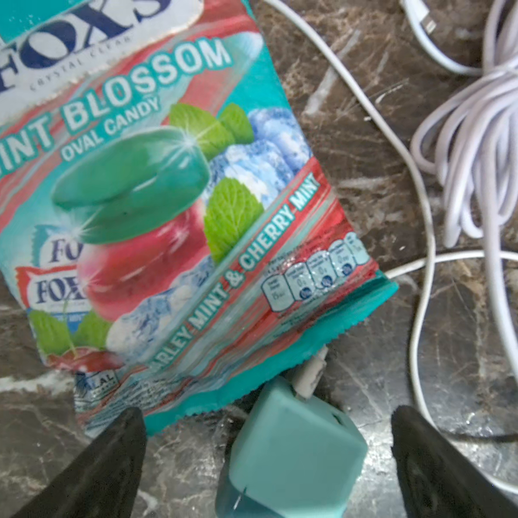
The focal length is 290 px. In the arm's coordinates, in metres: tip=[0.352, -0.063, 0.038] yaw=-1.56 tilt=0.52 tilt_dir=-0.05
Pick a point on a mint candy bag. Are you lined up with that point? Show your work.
Mint candy bag: at (135, 188)
Where the gripper would land: (265, 420)
Offset right in the picture: about -0.041 m
Offset up in the picture: about 0.072 m
Picture right, in the arm's axes = (cos(yaw), sin(yaw)) = (cos(-1.56), sin(-1.56)) = (0.011, -1.000)
Picture up, in the arm's axes = (-sin(yaw), cos(yaw)) = (1.000, 0.011)
Move = offset right * picture right + offset up * picture up = -0.041 * (0.011, -1.000) + 0.072 * (1.000, 0.011) = (0.072, 0.042) m
Goal = tip + move = (0.352, -0.063) + (0.072, 0.042) = (0.424, -0.021) m
Distance to move = sqrt(0.072^2 + 0.042^2) = 0.083 m
Lined up (within 0.02 m)? 0.083 >= 0.02, so no
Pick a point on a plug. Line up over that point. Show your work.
Plug: at (294, 449)
Where the gripper would land: (265, 420)
Offset right in the picture: about 0.010 m
Offset up in the picture: about -0.009 m
Picture right, in the arm's axes = (cos(yaw), sin(yaw)) = (cos(-1.56), sin(-1.56)) = (0.011, -1.000)
Picture up, in the arm's axes = (-sin(yaw), cos(yaw)) = (1.000, 0.011)
Move = offset right * picture right + offset up * picture up = 0.010 * (0.011, -1.000) + (-0.009) * (1.000, 0.011) = (-0.009, -0.010) m
Goal = tip + move = (0.352, -0.063) + (-0.009, -0.010) = (0.343, -0.073) m
Distance to move = sqrt((-0.009)^2 + (-0.010)^2) = 0.013 m
Lined up before moving (within 0.02 m)? 0.013 < 0.02, so yes
